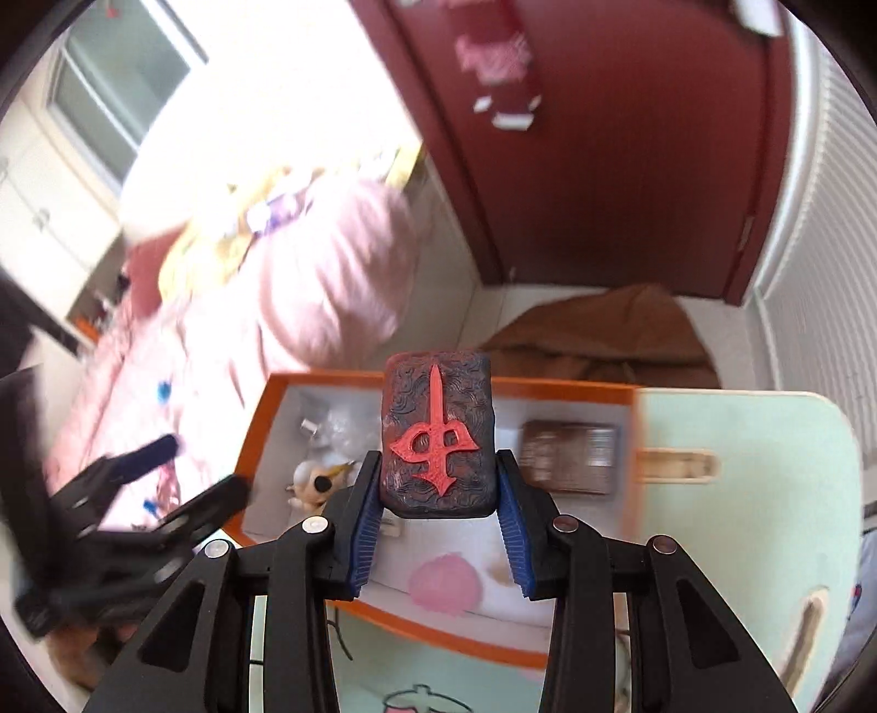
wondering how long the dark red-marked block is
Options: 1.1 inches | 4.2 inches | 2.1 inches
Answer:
2.1 inches
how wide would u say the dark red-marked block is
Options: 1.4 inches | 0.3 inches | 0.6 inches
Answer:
1.4 inches
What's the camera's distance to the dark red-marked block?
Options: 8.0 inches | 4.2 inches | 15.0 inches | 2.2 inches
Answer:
4.2 inches
